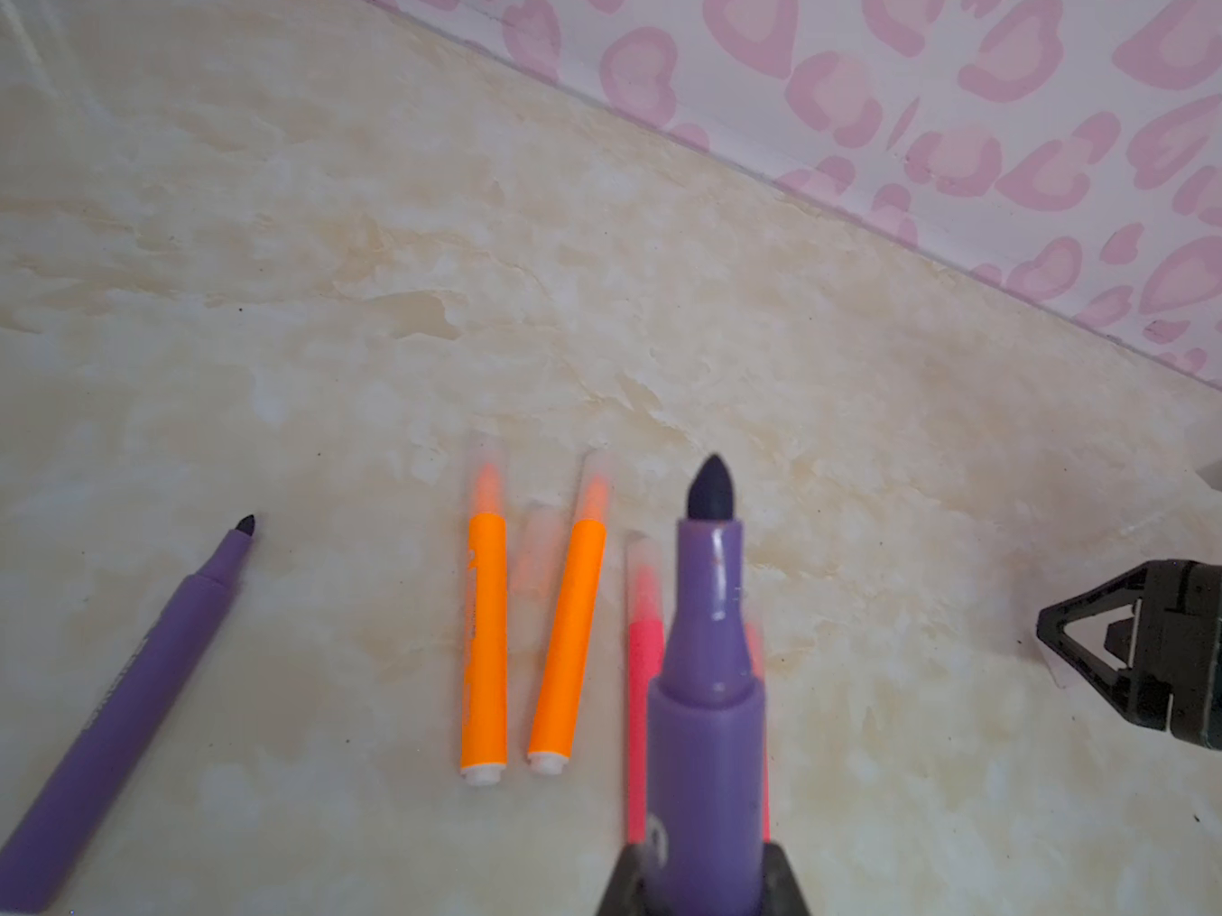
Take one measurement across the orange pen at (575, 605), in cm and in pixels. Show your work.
True span ≈ 14.1 cm
Edge pixels: (545, 773), (604, 452)
Apparent span = √((604 - 545)² + (773 - 452)²) = 326 px
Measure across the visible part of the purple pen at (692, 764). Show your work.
True span ≈ 1.3 cm
Edge pixels: (647, 764), (763, 766)
Apparent span = √((763 - 647)² + (766 - 764)²) = 116 px
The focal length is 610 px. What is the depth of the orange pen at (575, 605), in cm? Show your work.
Depth = focal length × true span / apparent span = 610 × 14.1 / 326 = 26.4 cm
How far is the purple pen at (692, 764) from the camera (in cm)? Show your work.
Depth = focal length × true span / apparent span = 610 × 1.3 / 116 = 6.8 cm
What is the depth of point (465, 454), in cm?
27.3
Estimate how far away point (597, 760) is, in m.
0.237
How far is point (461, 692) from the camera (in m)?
0.230
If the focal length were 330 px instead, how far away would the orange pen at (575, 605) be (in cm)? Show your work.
Depth = focal length × true span / apparent span = 330 × 14.1 / 326 = 14.3 cm
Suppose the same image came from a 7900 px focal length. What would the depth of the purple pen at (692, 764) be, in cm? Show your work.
Depth = focal length × true span / apparent span = 7900 × 1.3 / 116 = 88.5 cm
